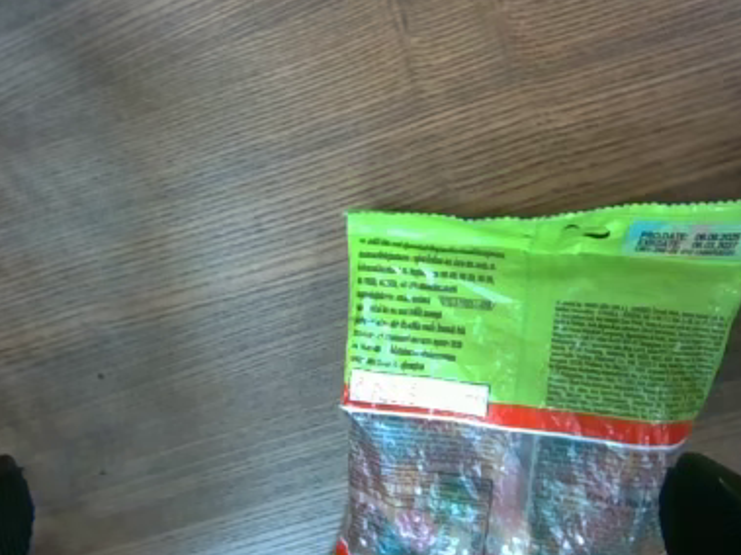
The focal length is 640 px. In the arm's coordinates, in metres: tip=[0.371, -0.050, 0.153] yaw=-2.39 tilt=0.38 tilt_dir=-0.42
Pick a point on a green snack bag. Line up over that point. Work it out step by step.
Green snack bag: at (540, 325)
Going straight down, the gripper lands at: (406, 322)
Offset right in the picture ≈ 0.047 m
Offset up in the picture ≈ 0.001 m
Picture right, in the arm's axes = (cos(yaw), sin(yaw)) = (cos(-2.39), sin(-2.39)) = (-0.731, -0.683)
Picture up, in the arm's axes = (-sin(yaw), cos(yaw)) = (0.683, -0.731)
Move = offset right × picture right + offset up × picture up = 0.047 × (-0.731, -0.683) + 0.001 × (0.683, -0.731) = (-0.034, -0.033) m
New position = tip + move = (0.371, -0.050) + (-0.034, -0.033) = (0.337, -0.083) m
Length of the move = √((-0.034)² + (-0.033)²) = 0.047 m
Lined up to begin with (within 0.02 m)? 0.047 ≥ 0.02, so no
